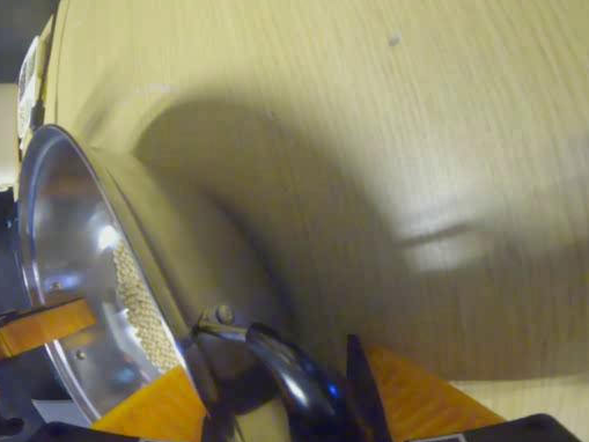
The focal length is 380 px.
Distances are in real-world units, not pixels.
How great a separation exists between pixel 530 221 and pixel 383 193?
5.4 cm

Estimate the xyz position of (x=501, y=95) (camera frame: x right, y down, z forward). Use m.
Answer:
(0.067, -0.044, 0.098)

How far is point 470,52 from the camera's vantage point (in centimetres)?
10.1

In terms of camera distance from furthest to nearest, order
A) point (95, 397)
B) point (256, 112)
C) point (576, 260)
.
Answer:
point (95, 397), point (256, 112), point (576, 260)

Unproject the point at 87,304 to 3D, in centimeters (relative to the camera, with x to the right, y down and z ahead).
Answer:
(-17.9, 8.6, 27.9)

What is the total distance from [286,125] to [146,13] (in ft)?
0.597

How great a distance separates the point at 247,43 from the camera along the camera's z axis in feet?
0.534

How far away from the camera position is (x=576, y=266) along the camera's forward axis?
9.1 cm

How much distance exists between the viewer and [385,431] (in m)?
0.078

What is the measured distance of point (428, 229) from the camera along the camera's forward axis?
0.405 feet

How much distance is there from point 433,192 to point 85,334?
30.7cm

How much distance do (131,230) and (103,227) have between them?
0.189 m

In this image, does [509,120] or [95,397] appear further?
[95,397]

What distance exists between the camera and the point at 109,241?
0.858 ft

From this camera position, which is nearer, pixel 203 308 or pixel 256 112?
pixel 203 308

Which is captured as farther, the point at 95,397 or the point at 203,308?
the point at 95,397

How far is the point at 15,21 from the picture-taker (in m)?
0.380

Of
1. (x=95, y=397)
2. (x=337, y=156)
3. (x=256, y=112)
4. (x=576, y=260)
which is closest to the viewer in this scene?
(x=576, y=260)

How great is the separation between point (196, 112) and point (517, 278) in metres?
0.181

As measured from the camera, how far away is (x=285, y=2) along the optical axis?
0.471 feet

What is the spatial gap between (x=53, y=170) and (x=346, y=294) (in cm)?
20.3

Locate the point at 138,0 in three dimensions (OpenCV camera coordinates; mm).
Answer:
(-128, -200, 230)

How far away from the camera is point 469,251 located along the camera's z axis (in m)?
0.115
